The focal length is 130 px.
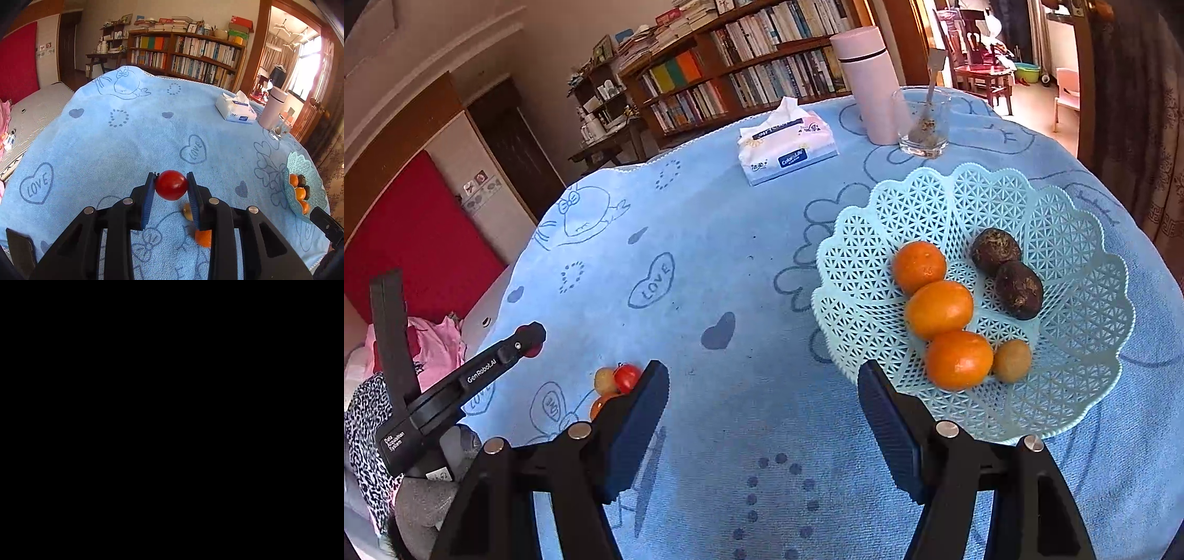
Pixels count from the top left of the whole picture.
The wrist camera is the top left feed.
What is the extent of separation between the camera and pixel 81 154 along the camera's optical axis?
19.3 cm

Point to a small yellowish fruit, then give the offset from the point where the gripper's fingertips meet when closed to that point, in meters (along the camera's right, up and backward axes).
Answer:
(187, 212), offset (0.023, -0.060, -0.030)

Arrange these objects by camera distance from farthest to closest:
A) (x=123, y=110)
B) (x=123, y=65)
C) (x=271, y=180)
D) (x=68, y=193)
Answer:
(x=123, y=65) → (x=123, y=110) → (x=271, y=180) → (x=68, y=193)

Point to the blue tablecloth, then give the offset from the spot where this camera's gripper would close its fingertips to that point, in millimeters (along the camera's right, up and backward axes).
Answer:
(129, 140), offset (-83, 38, -126)

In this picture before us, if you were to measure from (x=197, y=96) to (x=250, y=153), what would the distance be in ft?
0.883

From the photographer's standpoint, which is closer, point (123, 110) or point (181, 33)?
point (123, 110)

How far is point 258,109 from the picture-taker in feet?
1.565

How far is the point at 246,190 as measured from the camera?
214mm

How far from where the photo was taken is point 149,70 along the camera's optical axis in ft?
5.398

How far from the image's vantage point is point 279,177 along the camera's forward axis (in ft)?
0.796

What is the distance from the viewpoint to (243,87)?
123.3cm

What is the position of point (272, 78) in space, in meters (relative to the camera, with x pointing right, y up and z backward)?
(3.389, 2.126, -3.042)

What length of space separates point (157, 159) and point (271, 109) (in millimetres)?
423

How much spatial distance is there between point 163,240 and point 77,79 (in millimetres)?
3770

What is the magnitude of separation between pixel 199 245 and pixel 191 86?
491mm

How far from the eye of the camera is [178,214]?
17.0cm

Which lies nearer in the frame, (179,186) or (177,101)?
(179,186)

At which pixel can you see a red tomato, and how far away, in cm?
(171, 185), 10.9 cm

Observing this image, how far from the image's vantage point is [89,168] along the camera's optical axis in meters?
0.189

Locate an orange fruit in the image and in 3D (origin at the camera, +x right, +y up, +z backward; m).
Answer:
[203,238], at (0.041, -0.118, -0.128)

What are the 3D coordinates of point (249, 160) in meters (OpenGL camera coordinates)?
(0.185, -0.044, -0.272)
